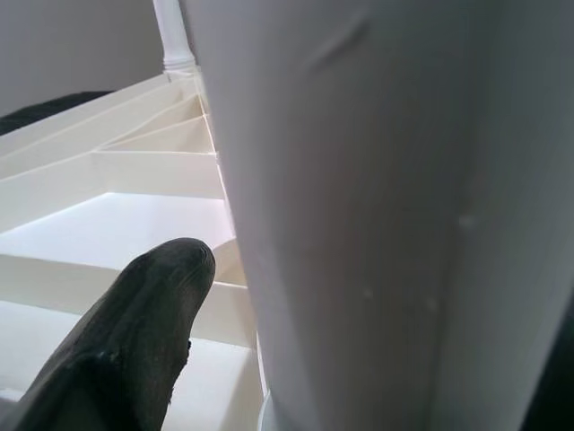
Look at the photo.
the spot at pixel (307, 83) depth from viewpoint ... 0.08 metres.
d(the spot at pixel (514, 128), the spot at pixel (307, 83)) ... 0.04 metres.
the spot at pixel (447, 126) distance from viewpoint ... 0.07 metres.
